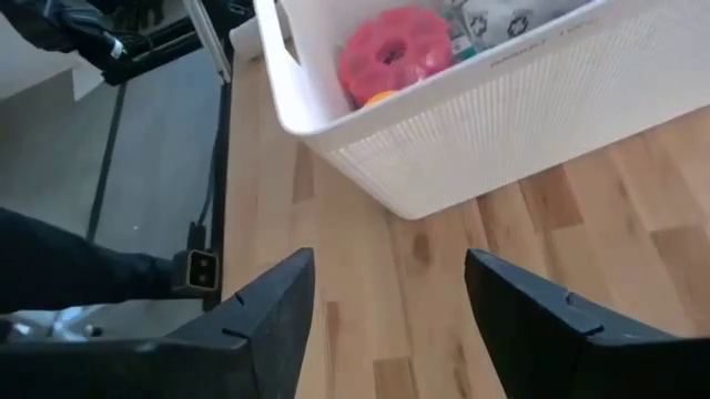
Prompt: Which way and how far, horizontally and vertically, to line the fingers up with the basket at x=499, y=101, in meters? Answer in a sentence.
Response: For the TCP to aim directly at the basket at x=499, y=101, the required in-plane correction is 0.072 meters to the right and 0.036 meters up.

Prompt: What's the along-axis gap between the gripper tips and the basket at x=499, y=101, in meters? Answer in a sentence.
Response: The along-axis distance from the fingertips to the basket at x=499, y=101 works out to 0.127 meters.

